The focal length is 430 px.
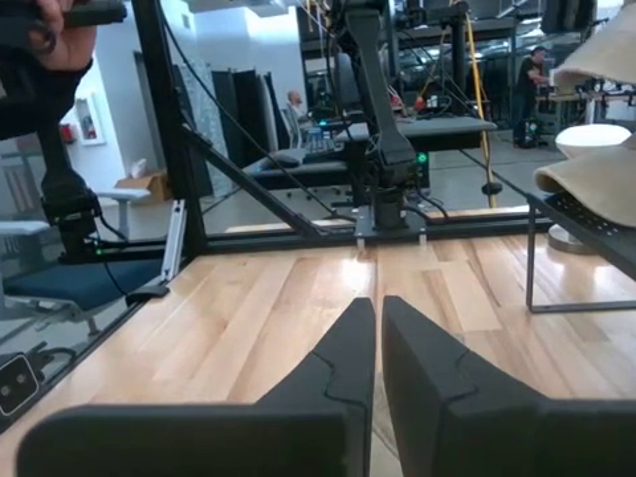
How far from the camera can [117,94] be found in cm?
439.3

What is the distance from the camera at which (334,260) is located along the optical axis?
0.712 metres

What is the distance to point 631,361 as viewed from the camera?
37.6 cm

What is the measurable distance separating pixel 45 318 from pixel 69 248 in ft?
3.344

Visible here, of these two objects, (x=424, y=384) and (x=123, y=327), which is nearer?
(x=424, y=384)

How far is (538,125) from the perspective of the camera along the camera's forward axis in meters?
4.051

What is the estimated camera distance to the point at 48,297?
1.556 meters

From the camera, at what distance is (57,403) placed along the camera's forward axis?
422 mm

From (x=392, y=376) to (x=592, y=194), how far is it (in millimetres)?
324

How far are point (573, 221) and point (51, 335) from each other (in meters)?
1.882

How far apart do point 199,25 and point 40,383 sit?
447.1cm

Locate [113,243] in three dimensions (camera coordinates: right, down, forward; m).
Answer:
(-0.403, 0.009, 0.866)

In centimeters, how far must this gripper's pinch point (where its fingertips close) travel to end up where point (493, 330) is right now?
39.2

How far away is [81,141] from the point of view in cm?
419.5

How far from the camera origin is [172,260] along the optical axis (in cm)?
72.8

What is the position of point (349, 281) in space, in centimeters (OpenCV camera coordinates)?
(4.6, 6.2, 62.1)

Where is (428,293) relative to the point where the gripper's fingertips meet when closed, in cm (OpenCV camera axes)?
(13.0, 5.2, 44.8)

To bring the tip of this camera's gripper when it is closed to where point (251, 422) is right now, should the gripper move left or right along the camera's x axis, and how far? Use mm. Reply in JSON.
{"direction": "left", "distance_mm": 21}

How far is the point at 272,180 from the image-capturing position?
3.974ft

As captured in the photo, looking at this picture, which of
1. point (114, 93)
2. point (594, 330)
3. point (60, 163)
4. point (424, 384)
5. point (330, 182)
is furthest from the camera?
point (114, 93)

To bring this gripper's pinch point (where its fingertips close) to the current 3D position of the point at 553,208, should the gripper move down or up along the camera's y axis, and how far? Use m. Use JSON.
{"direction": "up", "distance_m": 0.047}

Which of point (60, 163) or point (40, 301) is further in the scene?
point (40, 301)

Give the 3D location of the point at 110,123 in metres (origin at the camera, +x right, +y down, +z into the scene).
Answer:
(-2.049, -1.136, 4.351)

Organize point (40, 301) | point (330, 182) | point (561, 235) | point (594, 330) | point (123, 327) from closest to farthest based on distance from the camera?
point (594, 330), point (123, 327), point (561, 235), point (330, 182), point (40, 301)

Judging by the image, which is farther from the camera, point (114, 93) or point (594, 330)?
point (114, 93)

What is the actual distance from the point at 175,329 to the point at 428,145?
0.919m

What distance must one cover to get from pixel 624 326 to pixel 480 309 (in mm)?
145
